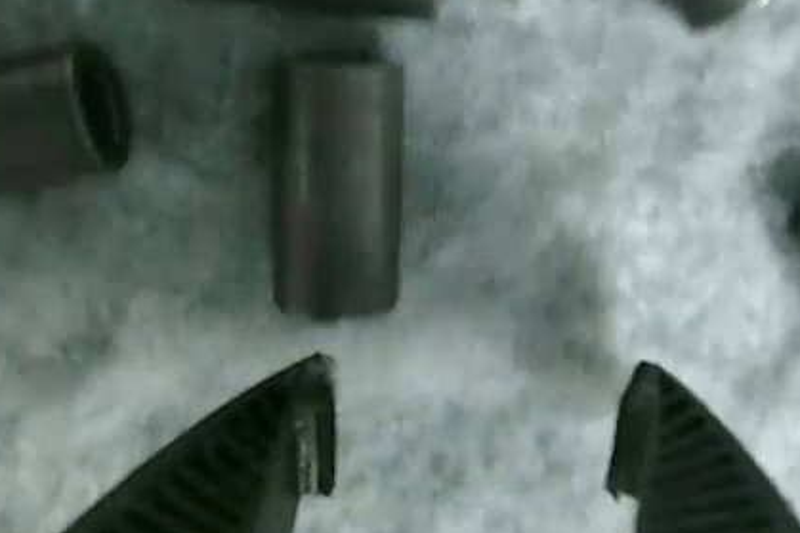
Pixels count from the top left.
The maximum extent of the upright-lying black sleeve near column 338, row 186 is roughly 3.6 centimeters.
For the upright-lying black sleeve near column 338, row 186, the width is 1.8 centimeters.
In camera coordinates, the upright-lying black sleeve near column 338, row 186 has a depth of 11.6 centimeters.
